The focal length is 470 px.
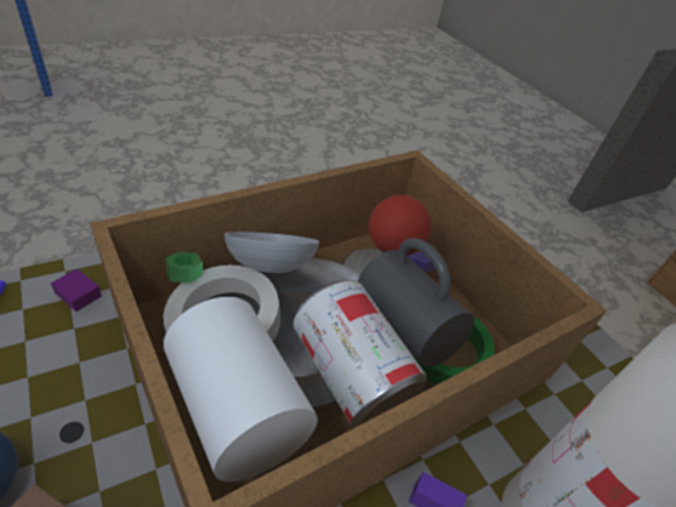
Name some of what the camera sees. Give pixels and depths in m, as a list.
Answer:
- block [437, 499]: 0.393 m
- can [357, 351]: 0.374 m
- coin [72, 432]: 0.415 m

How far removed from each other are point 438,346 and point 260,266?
188mm

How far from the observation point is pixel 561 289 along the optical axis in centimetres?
47.6

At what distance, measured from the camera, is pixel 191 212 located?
18.94 inches

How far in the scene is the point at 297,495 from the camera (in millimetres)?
322

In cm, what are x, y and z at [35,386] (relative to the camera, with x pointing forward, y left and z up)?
(44.3, 28.8, -12.7)

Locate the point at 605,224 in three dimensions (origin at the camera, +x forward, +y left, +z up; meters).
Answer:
(2.255, -1.273, 0.135)

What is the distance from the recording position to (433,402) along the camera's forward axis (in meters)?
0.35

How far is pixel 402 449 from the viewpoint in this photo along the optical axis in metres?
0.39

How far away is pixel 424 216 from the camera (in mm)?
489

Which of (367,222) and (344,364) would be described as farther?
(367,222)

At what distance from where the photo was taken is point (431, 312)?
1.377 ft

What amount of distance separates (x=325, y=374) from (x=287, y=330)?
119 millimetres

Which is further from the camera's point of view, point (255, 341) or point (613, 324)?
point (613, 324)

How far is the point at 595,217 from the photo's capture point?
7.510 ft

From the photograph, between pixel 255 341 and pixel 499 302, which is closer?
pixel 255 341

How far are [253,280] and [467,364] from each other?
0.843 feet

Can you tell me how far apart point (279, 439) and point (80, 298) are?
313mm
